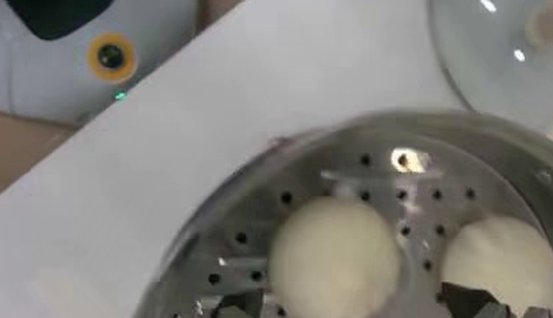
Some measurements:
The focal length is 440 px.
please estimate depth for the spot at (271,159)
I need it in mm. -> About 197 millimetres
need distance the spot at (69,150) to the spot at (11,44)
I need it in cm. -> About 63.0 centimetres
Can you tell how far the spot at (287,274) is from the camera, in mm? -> About 233 millimetres
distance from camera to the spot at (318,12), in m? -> About 0.429 metres
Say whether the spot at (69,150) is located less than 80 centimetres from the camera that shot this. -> Yep
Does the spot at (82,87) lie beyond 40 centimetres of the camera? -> Yep
